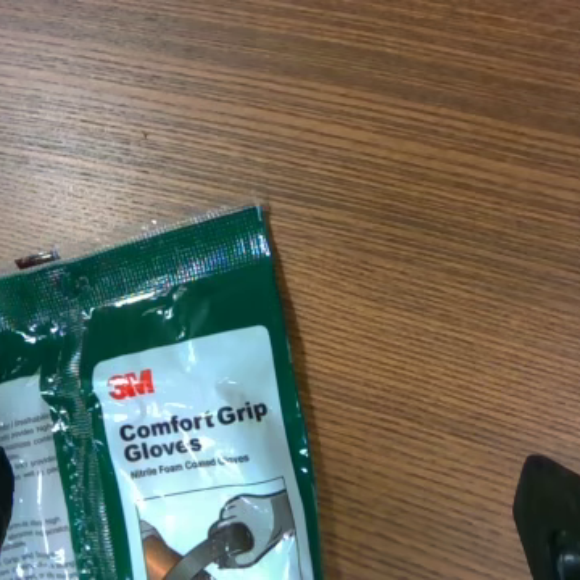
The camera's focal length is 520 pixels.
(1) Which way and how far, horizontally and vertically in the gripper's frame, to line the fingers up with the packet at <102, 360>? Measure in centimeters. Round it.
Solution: Move the gripper 5 centimeters left and 2 centimeters down.
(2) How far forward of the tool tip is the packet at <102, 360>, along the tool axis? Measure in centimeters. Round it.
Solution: Roughly 8 centimeters ahead of the tips.
